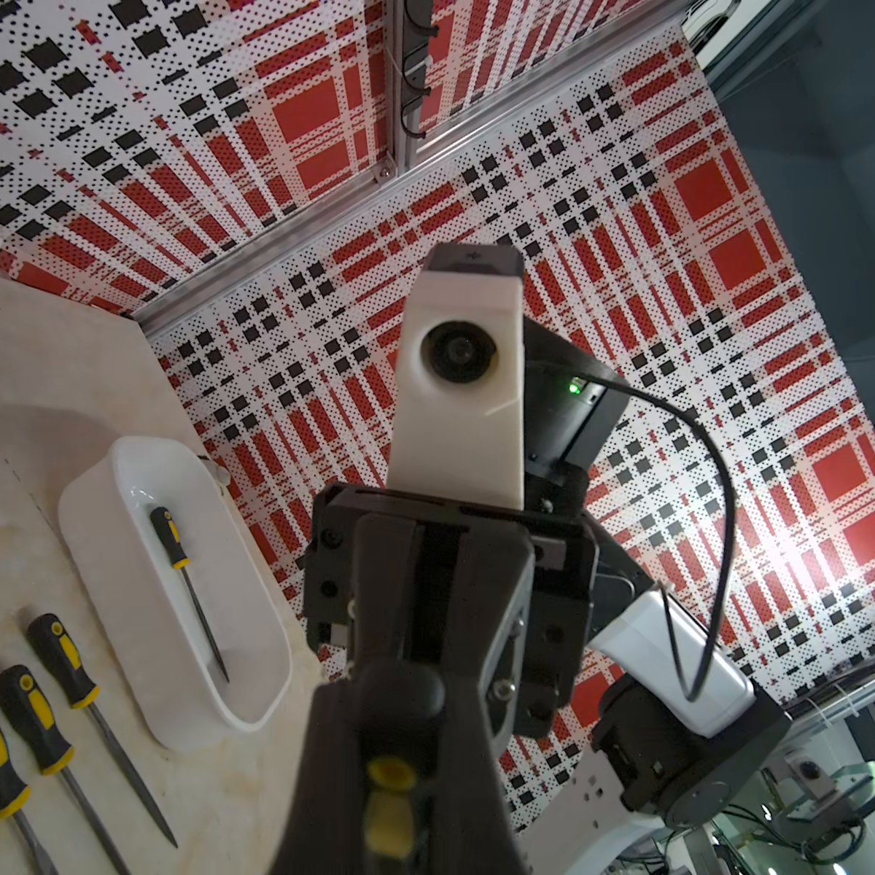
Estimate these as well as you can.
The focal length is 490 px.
I'd like the distance from the camera to the storage box @ <91, 529>. In inches, please.
15 in
